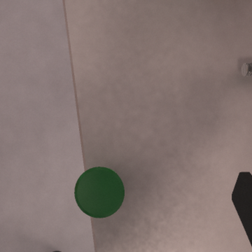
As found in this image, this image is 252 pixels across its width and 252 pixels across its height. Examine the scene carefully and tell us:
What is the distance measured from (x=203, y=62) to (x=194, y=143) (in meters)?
0.065

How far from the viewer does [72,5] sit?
235mm

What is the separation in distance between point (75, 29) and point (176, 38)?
3.25 inches

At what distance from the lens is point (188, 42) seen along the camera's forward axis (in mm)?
234

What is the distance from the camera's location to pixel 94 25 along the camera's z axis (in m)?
0.233

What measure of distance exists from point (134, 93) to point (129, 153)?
0.048 metres

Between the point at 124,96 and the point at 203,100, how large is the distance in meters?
0.062

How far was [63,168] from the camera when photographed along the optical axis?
106.9cm

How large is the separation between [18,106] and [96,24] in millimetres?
953

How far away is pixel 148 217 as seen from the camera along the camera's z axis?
21.2 cm

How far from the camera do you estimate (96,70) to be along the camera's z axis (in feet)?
0.745

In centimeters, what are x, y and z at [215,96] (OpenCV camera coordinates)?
(6.9, -2.3, 22.8)

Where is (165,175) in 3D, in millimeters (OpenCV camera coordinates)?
(29, 37, 217)

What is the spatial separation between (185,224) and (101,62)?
0.140 metres

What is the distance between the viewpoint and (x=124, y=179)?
0.215 m

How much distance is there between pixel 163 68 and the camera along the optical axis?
9.04 inches

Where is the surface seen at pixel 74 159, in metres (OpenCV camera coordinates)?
(-0.197, 0.127, 1.077)

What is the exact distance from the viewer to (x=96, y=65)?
0.747ft
